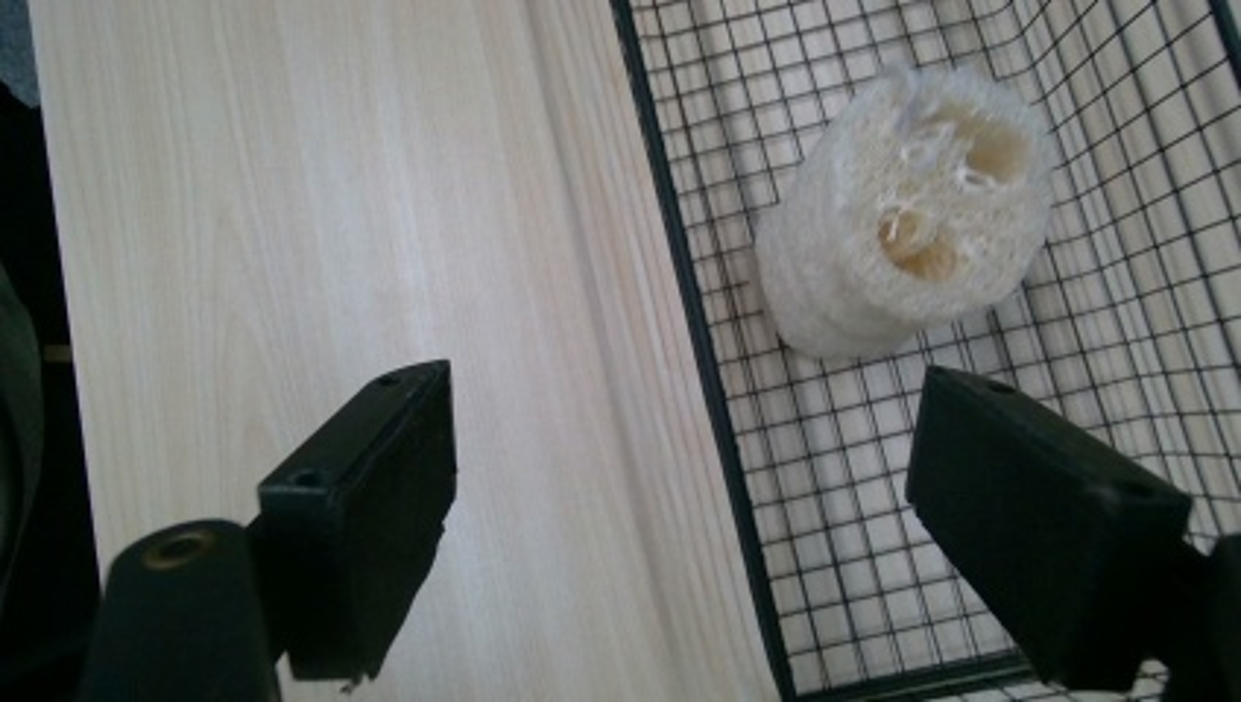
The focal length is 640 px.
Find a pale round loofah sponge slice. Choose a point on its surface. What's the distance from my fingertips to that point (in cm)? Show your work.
Where the fingertips would meet: pixel (669, 399), depth: about 11.2 cm
Pale round loofah sponge slice: pixel (902, 235), depth: about 15.5 cm
Forward = object depth - fingertip depth = 15.5 - 11.2 = 4.3 cm
Right of the fingertips: about 6.1 cm
Down from the fingertips: about -3.7 cm
Distance = sqrt(forward^2 + right^2 + down^2) = sqrt(4.3^2 + 6.1^2 + (-3.7)^2) = 8.3 cm
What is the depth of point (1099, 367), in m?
0.22
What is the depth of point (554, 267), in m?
0.24
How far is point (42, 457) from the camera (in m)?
0.34
